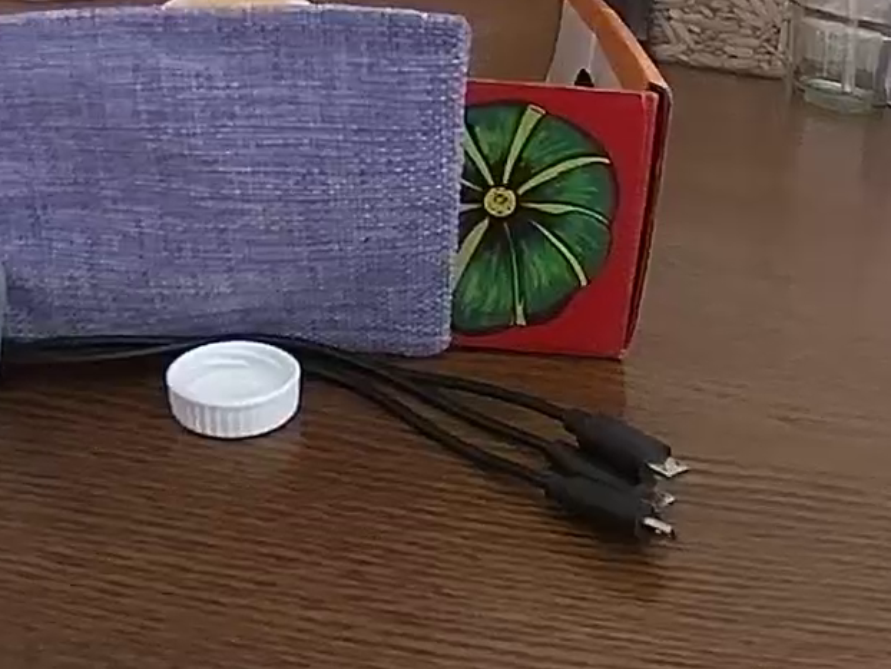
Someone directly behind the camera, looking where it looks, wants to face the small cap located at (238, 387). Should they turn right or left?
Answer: left
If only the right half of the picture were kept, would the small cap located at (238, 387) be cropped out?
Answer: yes
